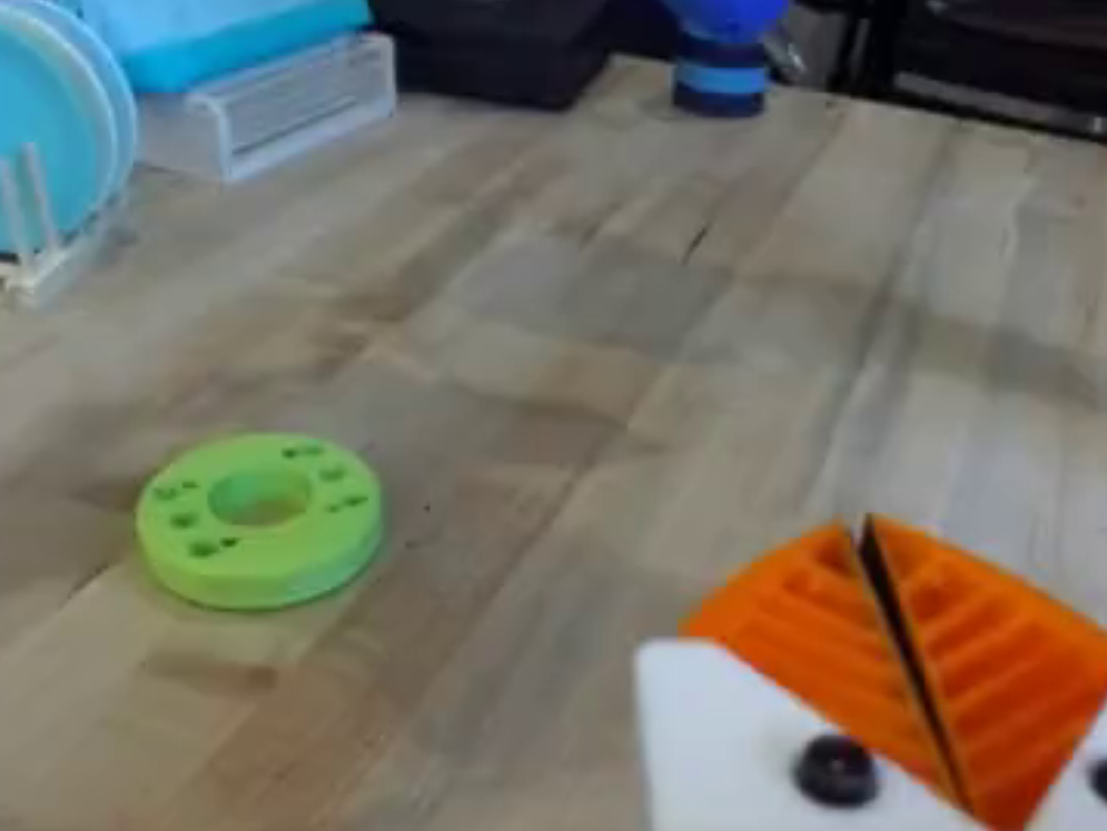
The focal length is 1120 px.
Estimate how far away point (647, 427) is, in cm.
51.8
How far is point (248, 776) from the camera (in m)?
0.346
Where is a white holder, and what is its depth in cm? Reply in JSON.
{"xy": [51, 254], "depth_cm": 58.1}
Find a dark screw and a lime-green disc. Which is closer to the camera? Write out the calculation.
Dark screw: pixel (833, 767), depth: about 11.2 cm
Lime-green disc: pixel (264, 505), depth: about 44.1 cm
Comparison: 11.2 < 44.1
Answer: dark screw
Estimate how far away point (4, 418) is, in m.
0.491
